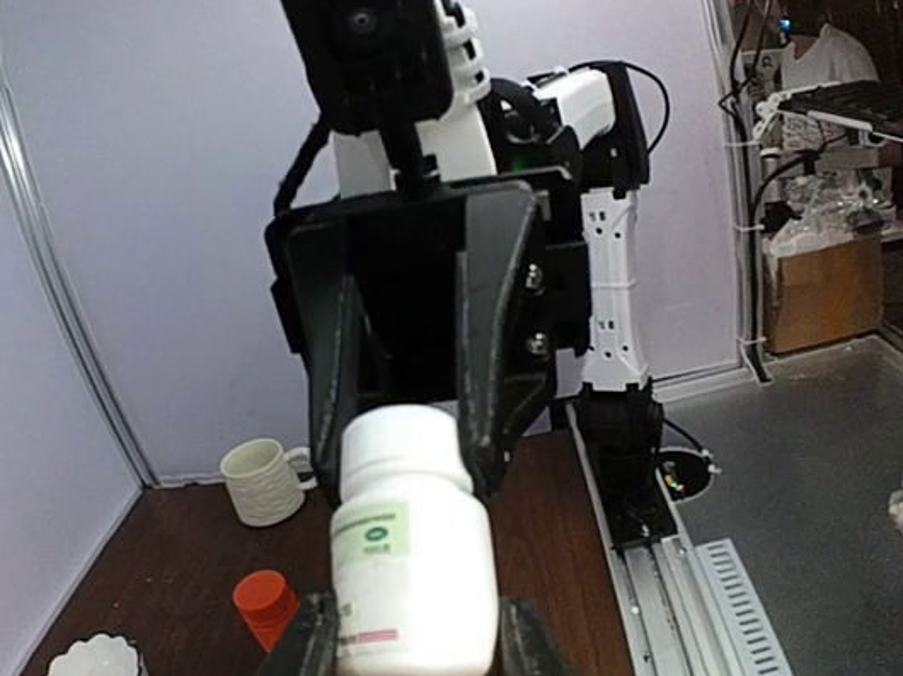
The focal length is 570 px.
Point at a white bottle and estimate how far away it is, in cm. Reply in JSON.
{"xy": [413, 550], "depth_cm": 8.7}
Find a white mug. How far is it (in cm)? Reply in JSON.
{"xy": [264, 486], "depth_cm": 70.7}
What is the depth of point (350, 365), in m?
0.130
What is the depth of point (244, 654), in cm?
52.1
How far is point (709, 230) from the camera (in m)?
0.709
